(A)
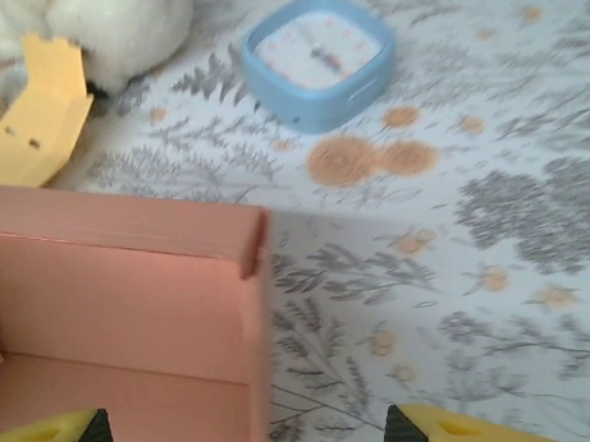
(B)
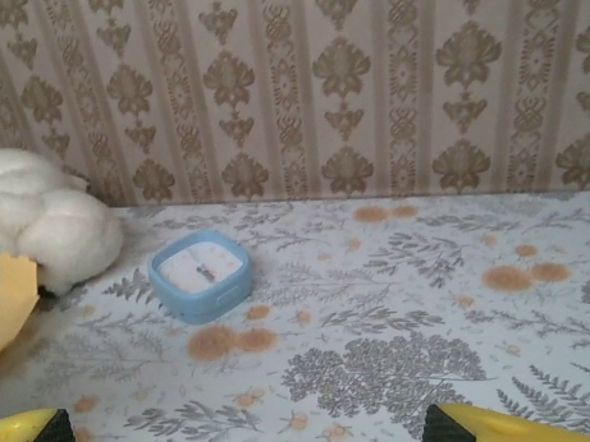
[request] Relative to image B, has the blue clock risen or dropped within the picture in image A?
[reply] risen
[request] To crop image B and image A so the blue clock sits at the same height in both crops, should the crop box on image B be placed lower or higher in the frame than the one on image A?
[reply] lower
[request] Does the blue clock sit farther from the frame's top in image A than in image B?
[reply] no
